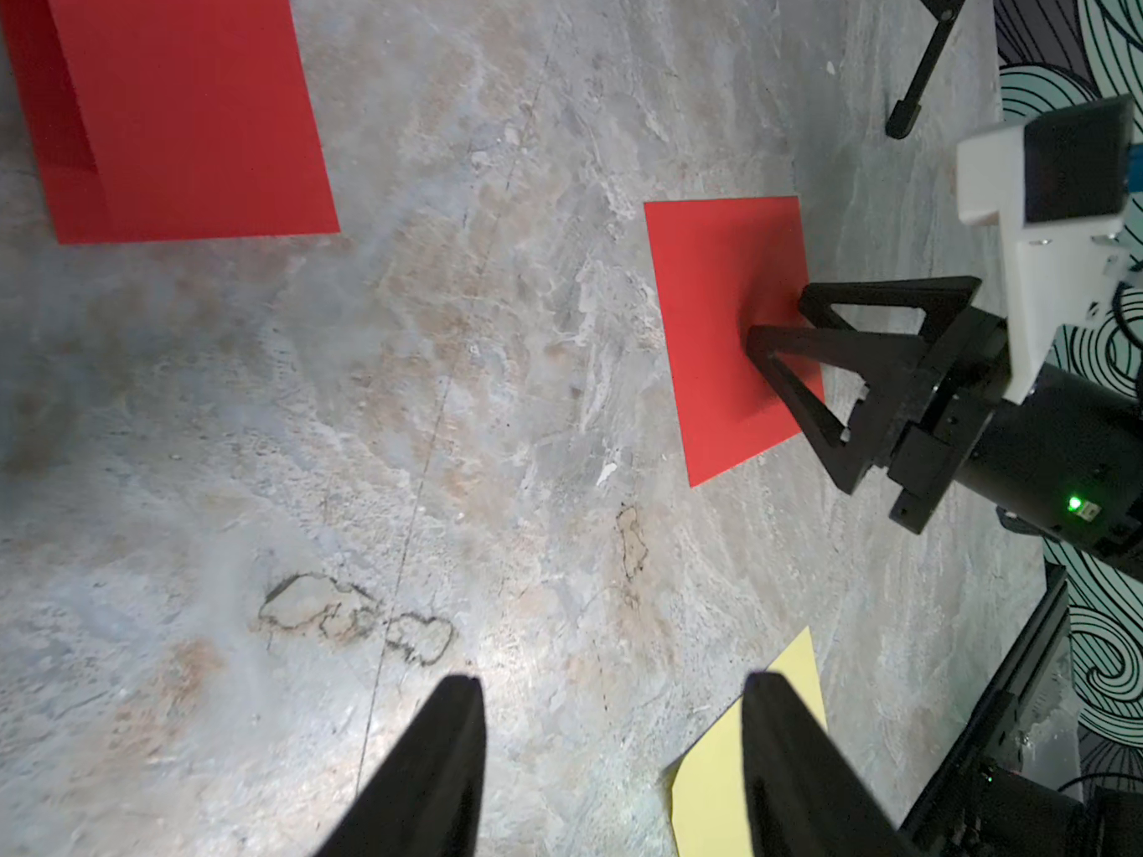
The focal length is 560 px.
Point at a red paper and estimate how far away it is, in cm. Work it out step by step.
Position in the image: (726, 249)
Edge pixels: (720, 200), (760, 452)
Apparent span = √((760 - 720)² + (452 - 200)²) = 255 px
True span ≈ 12.0 cm
Distance from the camera = focal length × true span / apparent span = 560 × 12.0 / 255 = 26.4 cm
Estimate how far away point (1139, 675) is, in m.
0.607
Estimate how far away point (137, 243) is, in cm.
13.7
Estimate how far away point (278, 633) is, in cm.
15.3
